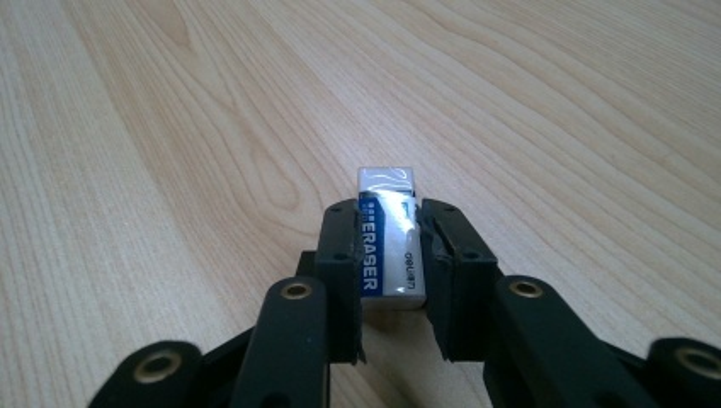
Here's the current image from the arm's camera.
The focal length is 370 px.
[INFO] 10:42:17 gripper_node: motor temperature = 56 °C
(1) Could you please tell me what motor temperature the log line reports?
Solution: 56 °C
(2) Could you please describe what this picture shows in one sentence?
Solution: A black robotic gripper is holding a small wrapped eraser with a blue and white label above a light wood-grain surface.
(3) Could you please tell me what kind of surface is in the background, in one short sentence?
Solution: The background is a light-coloured surface with a wood-grain pattern.
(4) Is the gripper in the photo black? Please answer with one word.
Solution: Yes
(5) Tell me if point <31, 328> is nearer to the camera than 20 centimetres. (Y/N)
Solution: Y
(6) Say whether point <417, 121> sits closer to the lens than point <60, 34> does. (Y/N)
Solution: Y
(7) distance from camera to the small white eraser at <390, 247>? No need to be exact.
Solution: 9 centimetres
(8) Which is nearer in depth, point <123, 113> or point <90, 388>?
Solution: Point <90, 388>
